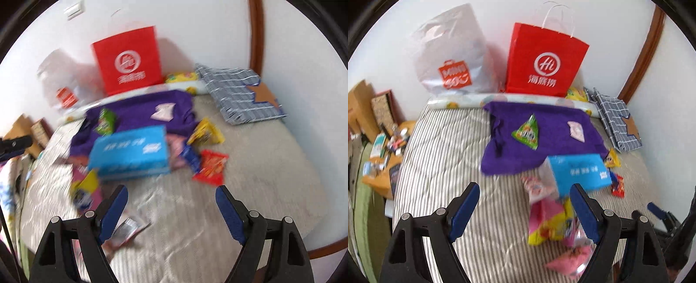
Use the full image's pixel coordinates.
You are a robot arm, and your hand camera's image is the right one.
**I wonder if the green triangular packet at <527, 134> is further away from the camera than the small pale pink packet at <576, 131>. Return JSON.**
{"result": false}

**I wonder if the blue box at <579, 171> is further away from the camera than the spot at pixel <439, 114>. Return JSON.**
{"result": false}

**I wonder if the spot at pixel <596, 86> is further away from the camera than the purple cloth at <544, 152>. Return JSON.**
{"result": true}

